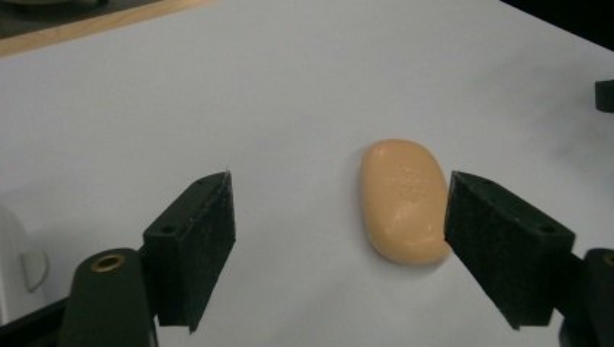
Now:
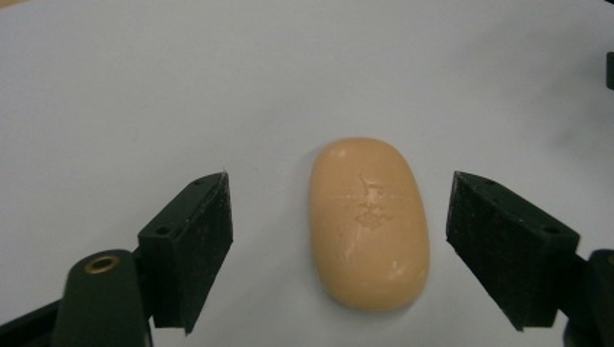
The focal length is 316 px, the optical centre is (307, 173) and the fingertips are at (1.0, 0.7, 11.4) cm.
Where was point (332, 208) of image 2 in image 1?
[380, 187]
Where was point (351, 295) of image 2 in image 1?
[392, 251]
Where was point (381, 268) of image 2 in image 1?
[419, 230]
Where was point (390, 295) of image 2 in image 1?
[424, 253]
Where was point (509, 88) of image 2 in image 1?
[517, 110]
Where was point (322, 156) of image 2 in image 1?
[369, 152]
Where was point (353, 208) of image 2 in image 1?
[397, 187]
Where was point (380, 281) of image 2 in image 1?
[416, 241]
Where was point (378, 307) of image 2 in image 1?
[415, 260]
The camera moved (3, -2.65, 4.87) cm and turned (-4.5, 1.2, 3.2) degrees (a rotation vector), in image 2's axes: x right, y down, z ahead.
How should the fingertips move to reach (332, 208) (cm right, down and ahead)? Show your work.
In image 1: (380, 187)
Lens distortion: small
Without the rotation = (380, 187) rotated by (4.5, -1.2, -3.2) degrees = (373, 158)
Parallax in y = 158 − 208 = -50 px
Pixels from centre = 158 − 173 = -15 px
Depth = (focal length × move down − pixels from centre × move ahead) / parallax = (316 × (-2.65) − (-15) × 4.87) / (-50) = (-837.4 − (-73.05)) / (-50) = -764.35 / (-50) = 15.3 cm
Right of the camera = (x − centre x) × depth / focal length = (332 − 307) × 15.3 / 316 = 1.2 cm
Down from the camera = (y − centre y) × depth / focal length = (208 − 173) × 15.3 / 316 = 1.7 cm
From the fingertips = (right, down, depth) − fingertips = (1.2, 1.7, 15.3) − (1.0, 0.7, 11.4) = (0.2, 1.0, 3.9) cm
Would closing now pinch that exact spot? no
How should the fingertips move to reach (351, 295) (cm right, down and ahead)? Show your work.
In image 1: (392, 251)
Lens distortion: small
Without the rotation = (392, 251) rotated by (4.5, -1.2, -3.2) degrees = (387, 220)
Parallax in y = 220 − 295 = -75 px
Pixels from centre = 220 − 173 = 47 px
Depth = (focal length × move down − pixels from centre × move ahead) / parallax = (316 × (-2.65) − 47 × 4.87) / (-75) = (-837.4 − 228.89) / (-75) = -1066.29 / (-75) = 14.2 cm
Right of the camera = (x − centre x) × depth / focal length = (351 − 307) × 14.2 / 316 = 2.0 cm
Down from the camera = (y − centre y) × depth / focal length = (295 − 173) × 14.2 / 316 = 5.5 cm
From the fingertips = (right, down, depth) − fingertips = (2.0, 5.5, 14.2) − (1.0, 0.7, 11.4) = (1.0, 4.8, 2.8) cm
Would closing now pinch that exact spot? no
